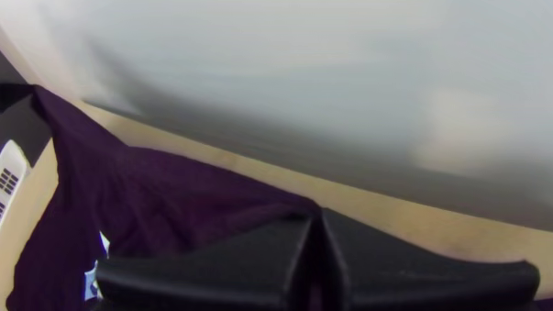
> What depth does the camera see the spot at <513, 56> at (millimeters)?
around 172 millimeters
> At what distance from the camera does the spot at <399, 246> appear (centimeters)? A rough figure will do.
around 6 centimeters
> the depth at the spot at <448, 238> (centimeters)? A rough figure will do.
around 27 centimeters
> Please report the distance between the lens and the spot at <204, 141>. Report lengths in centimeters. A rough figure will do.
around 51 centimeters
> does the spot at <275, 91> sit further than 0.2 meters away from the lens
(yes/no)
yes
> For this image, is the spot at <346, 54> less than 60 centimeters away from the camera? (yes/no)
yes
